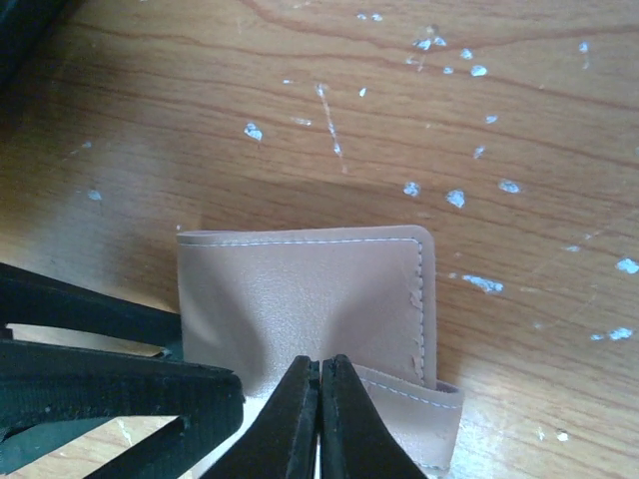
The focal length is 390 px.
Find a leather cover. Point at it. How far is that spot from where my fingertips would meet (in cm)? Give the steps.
Where the fingertips would meet: at (325, 370), depth ~ 9.6 cm
Leather cover: at (267, 298), depth ~ 10.3 cm
Forward = object depth - fingertip depth = 10.3 - 9.6 = 0.7 cm
Right of the fingertips ~ -1.5 cm
Down from the fingertips ~ -1.6 cm
Distance = sqrt(forward**2 + right**2 + down**2) = sqrt(0.7**2 + (-1.5)**2 + (-1.6)**2) = 2.3 cm
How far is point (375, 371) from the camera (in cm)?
9.7
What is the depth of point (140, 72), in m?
0.132
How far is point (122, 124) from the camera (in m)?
0.137
